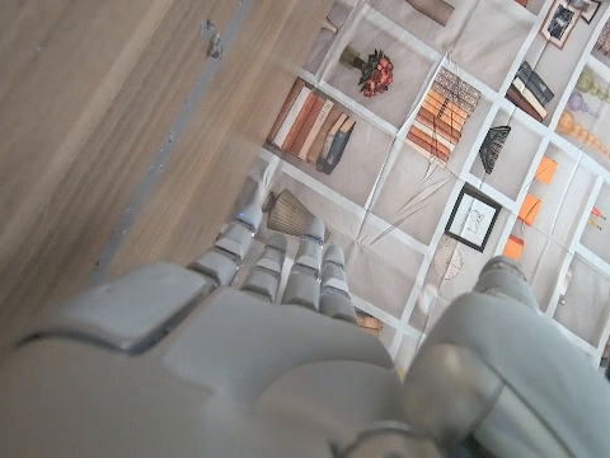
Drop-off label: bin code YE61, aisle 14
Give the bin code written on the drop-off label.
YE61
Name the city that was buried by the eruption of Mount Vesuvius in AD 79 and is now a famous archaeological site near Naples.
The city is Pompeii, though nearby Herculaneum was buried as well.
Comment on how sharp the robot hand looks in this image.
The robot hand looks rather soft and slightly blurry, especially close to the camera.
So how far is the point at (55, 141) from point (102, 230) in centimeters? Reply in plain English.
Somewhere around 7.9 cm.
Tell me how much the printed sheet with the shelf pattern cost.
I can't tell its price from the photo.
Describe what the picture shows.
A grey robotic hand reaches over a wrinkled printed sheet showing shelves with books, flowers and frames, next to a wood-grain surface.
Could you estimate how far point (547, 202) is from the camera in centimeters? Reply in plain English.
Its depth is about 56.8 cm.
